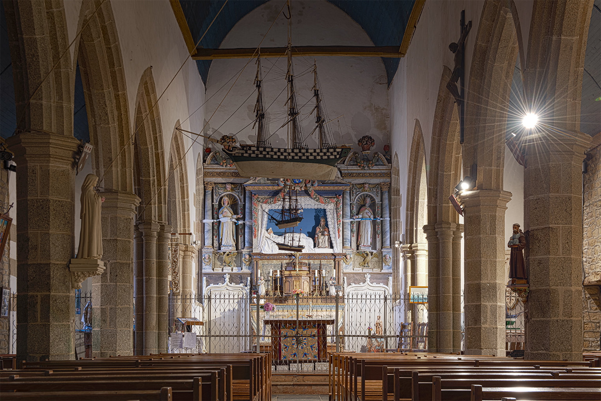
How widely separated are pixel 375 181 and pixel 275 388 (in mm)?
9277

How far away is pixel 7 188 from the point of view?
38.2 feet

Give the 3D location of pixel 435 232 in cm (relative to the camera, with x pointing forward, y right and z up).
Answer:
(1298, 267, -62)

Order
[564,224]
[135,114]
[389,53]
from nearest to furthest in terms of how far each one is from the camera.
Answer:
[564,224]
[135,114]
[389,53]

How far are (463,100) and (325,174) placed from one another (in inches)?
128

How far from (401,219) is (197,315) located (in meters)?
6.51

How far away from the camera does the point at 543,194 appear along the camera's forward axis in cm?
686

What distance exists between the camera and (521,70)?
7832mm

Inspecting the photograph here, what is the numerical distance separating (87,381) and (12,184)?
9.39 m

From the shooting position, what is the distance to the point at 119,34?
34.0ft

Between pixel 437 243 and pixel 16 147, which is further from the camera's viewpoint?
pixel 437 243

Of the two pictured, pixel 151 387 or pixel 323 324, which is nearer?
pixel 151 387

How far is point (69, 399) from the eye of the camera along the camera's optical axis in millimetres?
3156

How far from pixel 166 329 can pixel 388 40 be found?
10.6 meters

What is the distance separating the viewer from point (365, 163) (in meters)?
20.2

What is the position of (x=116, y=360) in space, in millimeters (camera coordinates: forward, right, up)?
(6969, -1955, -1700)

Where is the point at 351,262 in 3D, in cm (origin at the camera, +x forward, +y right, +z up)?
(1995, 153, -190)

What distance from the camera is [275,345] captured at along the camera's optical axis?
14766 mm

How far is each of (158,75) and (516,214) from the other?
9.61 m

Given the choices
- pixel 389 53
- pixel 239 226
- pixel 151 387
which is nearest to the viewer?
pixel 151 387

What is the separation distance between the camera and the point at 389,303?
19734 mm

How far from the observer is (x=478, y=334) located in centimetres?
966

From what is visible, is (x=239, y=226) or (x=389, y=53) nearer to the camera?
(x=389, y=53)
